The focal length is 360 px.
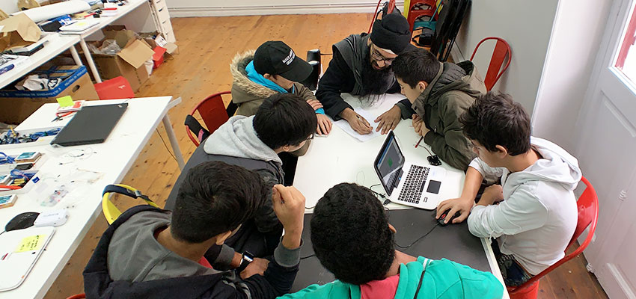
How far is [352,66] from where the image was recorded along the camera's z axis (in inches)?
83.0

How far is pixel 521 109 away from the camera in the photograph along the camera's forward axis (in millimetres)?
1156

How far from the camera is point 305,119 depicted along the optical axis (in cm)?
140

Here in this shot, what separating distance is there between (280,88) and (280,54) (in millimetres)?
182

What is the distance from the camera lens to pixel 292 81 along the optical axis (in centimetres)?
185

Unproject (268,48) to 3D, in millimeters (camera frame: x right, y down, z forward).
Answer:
(-247, -499, 1763)

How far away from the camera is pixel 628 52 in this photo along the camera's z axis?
1.64 meters

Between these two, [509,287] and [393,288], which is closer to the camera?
[393,288]

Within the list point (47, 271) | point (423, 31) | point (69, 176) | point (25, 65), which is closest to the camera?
point (47, 271)

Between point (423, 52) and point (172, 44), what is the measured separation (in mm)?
3981

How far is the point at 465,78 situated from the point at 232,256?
128 centimetres

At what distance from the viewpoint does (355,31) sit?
16.0 feet

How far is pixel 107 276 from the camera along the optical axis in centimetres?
92

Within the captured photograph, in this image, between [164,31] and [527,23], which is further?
[164,31]

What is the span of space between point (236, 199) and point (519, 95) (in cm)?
214

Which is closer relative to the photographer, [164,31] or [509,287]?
[509,287]

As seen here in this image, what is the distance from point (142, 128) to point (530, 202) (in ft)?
5.86

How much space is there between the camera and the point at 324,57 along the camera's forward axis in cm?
429

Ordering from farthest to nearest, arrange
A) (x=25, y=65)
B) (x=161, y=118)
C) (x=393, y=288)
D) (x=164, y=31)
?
1. (x=164, y=31)
2. (x=25, y=65)
3. (x=161, y=118)
4. (x=393, y=288)

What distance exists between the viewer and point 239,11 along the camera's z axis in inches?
230

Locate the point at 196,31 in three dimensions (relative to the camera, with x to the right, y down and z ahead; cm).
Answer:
(-186, -181, 543)

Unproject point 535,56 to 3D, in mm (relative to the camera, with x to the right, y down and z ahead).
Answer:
(1295, -555, 2117)

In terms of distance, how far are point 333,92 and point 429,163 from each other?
80 centimetres
